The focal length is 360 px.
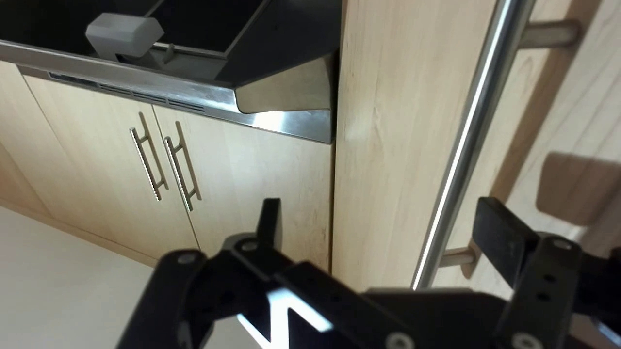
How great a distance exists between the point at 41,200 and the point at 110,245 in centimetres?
26.5

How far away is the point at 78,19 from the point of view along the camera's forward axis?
768 mm

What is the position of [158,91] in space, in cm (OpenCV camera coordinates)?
(-20.2, -11.0, 46.6)

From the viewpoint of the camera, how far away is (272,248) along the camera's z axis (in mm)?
115

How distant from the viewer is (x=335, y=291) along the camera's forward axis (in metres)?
0.09

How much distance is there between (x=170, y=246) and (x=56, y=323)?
1.352 feet

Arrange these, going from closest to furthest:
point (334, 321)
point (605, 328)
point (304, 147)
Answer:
point (334, 321) → point (605, 328) → point (304, 147)

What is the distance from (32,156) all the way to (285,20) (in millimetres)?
805

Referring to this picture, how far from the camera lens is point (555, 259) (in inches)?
4.15

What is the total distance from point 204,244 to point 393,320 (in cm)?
93.4

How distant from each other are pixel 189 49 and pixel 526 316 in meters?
0.74

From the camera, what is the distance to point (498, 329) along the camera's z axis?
74 millimetres

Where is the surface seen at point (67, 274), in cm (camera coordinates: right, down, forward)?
(-78.9, 31.9, 114.5)

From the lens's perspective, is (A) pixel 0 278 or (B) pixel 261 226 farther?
(A) pixel 0 278

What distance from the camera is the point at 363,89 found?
47.4cm

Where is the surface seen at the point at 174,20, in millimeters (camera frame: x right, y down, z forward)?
(-299, -336, 770)

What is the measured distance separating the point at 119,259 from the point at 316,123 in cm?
95.9

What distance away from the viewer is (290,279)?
91 millimetres

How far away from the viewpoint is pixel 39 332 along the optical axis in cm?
102.2

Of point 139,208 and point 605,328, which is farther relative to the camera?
point 139,208

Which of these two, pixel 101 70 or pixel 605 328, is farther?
pixel 101 70

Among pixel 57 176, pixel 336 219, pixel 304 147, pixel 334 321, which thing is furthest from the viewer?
pixel 57 176

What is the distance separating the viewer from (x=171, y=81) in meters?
0.44
